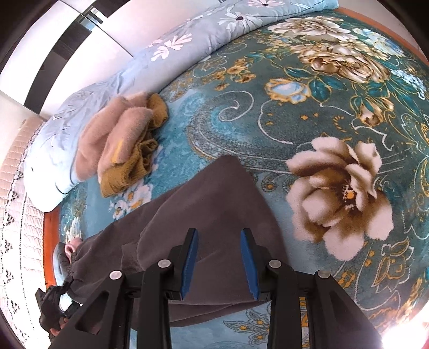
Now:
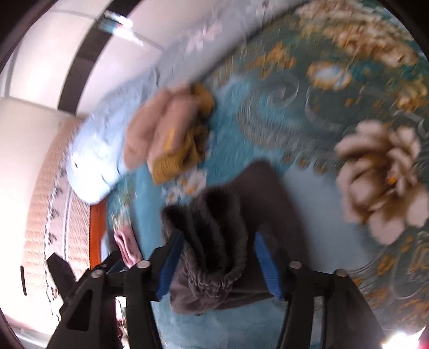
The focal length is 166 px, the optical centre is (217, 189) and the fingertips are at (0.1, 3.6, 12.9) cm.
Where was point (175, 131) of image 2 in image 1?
[124, 142]
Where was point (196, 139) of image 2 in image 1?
[143, 151]
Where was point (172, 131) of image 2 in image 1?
[121, 142]
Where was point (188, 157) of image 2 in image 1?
[134, 170]
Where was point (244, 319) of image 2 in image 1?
[197, 340]
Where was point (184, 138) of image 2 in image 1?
[132, 150]
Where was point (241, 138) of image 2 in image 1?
[188, 152]
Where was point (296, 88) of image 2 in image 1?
[250, 103]
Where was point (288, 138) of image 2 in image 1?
[236, 152]
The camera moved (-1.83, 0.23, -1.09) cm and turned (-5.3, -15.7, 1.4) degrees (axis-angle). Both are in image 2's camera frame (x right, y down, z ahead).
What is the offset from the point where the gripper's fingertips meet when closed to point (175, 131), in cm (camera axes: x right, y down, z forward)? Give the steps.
In image 1: (124, 142)
Lens distortion: too large to triangulate
Depth by eye ~ 31.5 cm
Right of the camera ~ -8.7 cm
Down from the camera ~ -11.6 cm
From the fingertips = (right, down, depth) - fingertips = (-8.7, -11.6, 31.5) - (0.1, 3.6, 12.9) = (-8.8, -15.2, 18.6) cm
Is that point where the fingertips would close? no
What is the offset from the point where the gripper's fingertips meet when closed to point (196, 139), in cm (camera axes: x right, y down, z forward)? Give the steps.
In image 1: (143, 151)
Lens distortion: small
Without the rotation = (143, 151) rotated by (5.3, 15.7, -1.4) degrees = (191, 139)
Disparity in x = 191 - 196 = -5 px, too small to triangulate
Depth by eye ~ 35.0 cm
Right of the camera ~ -4.8 cm
Down from the camera ~ -11.0 cm
From the fingertips = (right, down, depth) - fingertips = (-4.8, -11.0, 35.0) - (0.1, 3.6, 12.9) = (-4.9, -14.6, 22.1) cm
Is that point where the fingertips would close? no
